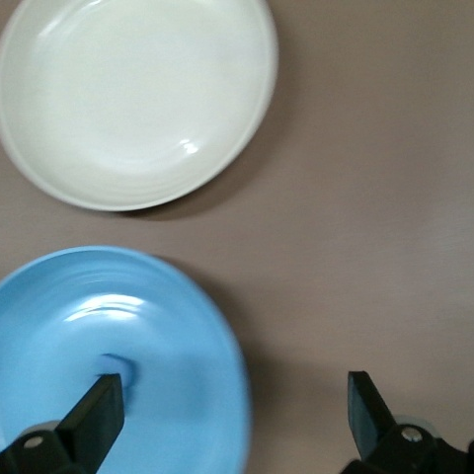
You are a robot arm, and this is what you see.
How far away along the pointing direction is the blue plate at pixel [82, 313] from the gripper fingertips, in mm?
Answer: 88 mm.
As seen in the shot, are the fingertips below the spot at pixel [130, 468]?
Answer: No.
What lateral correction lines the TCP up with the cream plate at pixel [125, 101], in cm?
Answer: Left: 8.7 cm.
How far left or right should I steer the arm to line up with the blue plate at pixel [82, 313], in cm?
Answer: Left: 10.6 cm.
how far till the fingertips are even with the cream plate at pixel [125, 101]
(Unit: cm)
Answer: 13.2 cm.
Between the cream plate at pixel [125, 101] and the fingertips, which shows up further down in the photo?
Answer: The fingertips.
